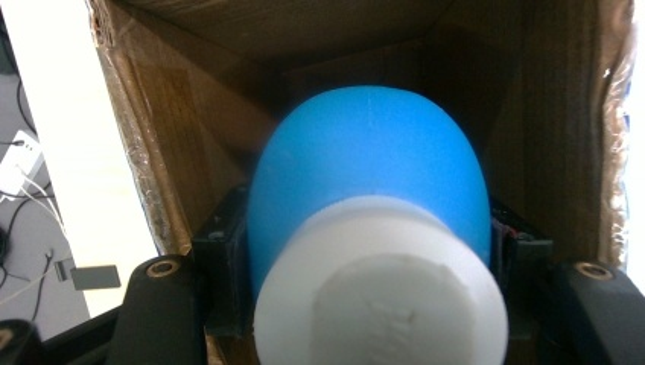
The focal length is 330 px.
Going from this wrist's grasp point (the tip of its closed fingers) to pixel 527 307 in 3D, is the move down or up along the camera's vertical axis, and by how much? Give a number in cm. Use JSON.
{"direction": "down", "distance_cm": 2.0}

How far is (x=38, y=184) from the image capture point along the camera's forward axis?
40.30 inches

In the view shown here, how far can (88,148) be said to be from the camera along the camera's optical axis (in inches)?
10.79

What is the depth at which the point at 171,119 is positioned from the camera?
0.272 ft

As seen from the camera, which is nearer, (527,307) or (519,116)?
(527,307)

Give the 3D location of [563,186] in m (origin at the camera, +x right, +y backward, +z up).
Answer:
(0.058, -0.079, -0.001)

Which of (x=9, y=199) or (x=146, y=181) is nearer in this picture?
(x=146, y=181)

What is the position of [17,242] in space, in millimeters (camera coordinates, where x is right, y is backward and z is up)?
(-1010, -1084, -197)

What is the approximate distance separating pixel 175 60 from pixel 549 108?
96mm

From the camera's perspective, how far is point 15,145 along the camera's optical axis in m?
1.003

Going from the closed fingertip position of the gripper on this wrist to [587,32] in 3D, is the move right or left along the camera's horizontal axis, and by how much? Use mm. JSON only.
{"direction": "right", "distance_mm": 42}

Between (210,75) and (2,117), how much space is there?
129.3cm

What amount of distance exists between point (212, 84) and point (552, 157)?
101mm

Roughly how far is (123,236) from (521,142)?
30.7cm

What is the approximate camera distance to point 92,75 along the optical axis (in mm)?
261

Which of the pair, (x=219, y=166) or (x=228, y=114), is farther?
(x=228, y=114)

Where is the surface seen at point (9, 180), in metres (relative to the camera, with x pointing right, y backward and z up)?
(-0.982, -1.030, 0.009)

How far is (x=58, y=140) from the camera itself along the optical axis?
27.6 cm

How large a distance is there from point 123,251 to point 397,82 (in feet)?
0.885

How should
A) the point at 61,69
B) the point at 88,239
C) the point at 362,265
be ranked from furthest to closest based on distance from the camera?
the point at 88,239, the point at 61,69, the point at 362,265

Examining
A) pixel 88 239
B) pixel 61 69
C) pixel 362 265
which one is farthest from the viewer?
pixel 88 239

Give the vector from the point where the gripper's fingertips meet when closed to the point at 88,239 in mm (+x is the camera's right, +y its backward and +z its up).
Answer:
(-218, -178, -43)

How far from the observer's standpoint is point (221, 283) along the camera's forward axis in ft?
0.233

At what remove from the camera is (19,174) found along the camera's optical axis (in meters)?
1.022

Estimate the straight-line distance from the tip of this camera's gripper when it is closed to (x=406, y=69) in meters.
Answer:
0.147

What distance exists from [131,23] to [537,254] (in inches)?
3.96

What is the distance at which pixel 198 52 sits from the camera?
0.097 meters
